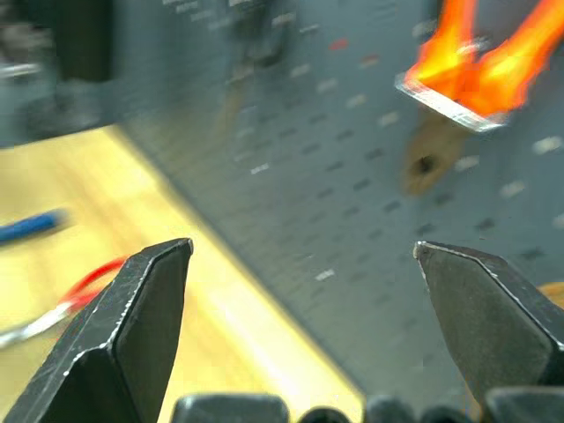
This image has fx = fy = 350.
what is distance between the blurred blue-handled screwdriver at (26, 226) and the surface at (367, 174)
Going straight from the blurred blue-handled screwdriver at (26, 226) to the surface at (367, 174) covers 36.4 centimeters.
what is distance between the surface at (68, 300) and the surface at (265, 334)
The vector from the surface at (68, 300) to the surface at (265, 334) has a length of 18.9 centimeters.
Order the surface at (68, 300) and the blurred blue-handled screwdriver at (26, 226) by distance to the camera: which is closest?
Of the surface at (68, 300) and the blurred blue-handled screwdriver at (26, 226), the lower depth value goes to the surface at (68, 300).
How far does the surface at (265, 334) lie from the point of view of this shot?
The camera's distance to the surface at (265, 334) comes out to 33.2 centimeters.
